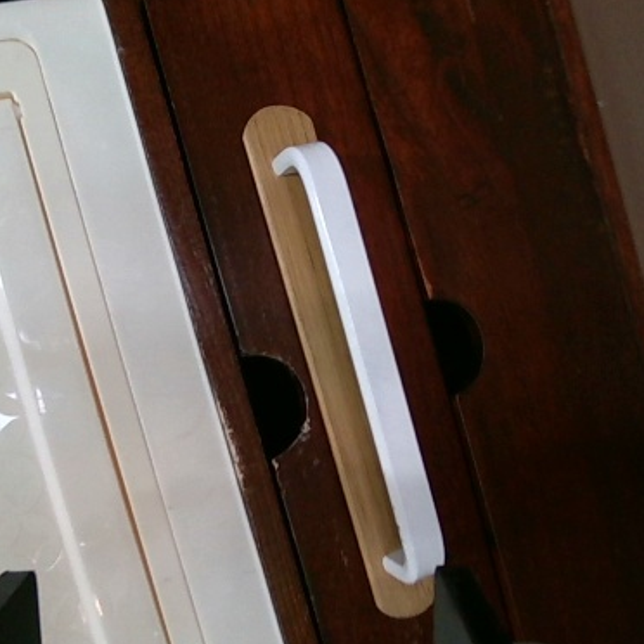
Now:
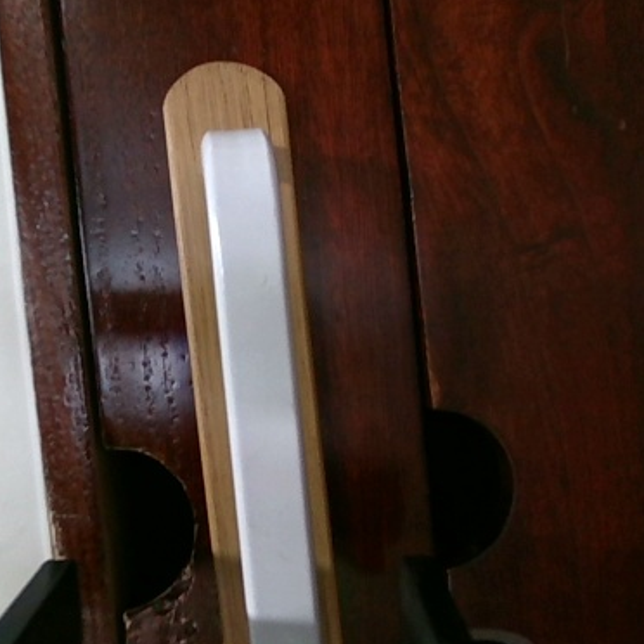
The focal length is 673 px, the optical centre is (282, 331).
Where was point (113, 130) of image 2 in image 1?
[213, 155]
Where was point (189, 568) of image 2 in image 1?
[307, 424]
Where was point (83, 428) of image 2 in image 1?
[229, 344]
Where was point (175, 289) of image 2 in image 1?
[269, 249]
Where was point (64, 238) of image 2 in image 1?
[197, 225]
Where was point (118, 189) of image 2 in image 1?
[223, 191]
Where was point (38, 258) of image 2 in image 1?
[184, 241]
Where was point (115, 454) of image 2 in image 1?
[246, 359]
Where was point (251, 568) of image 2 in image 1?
[367, 389]
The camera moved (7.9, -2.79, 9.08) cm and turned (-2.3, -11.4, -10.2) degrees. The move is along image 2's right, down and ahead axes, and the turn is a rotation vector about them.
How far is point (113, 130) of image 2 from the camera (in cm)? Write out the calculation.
In image 1: (213, 155)
Lens distortion: small
With the camera's turn undone = (213, 155) rotated by (2.3, 11.4, 10.2) degrees = (382, 127)
Parallax in x = 382 − 113 = 269 px
Pixels from centre = 382 − 282 = 100 px
Depth = (focal length × move right − pixels from centre × move ahead) ÷ parallax = (673 × 7.9 − 100 × 9.08) ÷ 269 = (5316.7 − 908) ÷ 269 = 4408.7 ÷ 269 = 16.4 cm
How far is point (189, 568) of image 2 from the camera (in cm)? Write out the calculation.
In image 1: (307, 424)
Lens distortion: small
With the camera's turn undone = (307, 424) rotated by (2.3, 11.4, 10.2) degrees = (428, 414)
Parallax in x = 428 − 189 = 239 px
Pixels from centre = 428 − 282 = 146 px
Depth = (focal length × move right − pixels from centre × move ahead) ÷ parallax = (673 × 7.9 − 146 × 9.08) ÷ 239 = (5316.7 − 1325.68) ÷ 239 = 3991.02 ÷ 239 = 16.7 cm
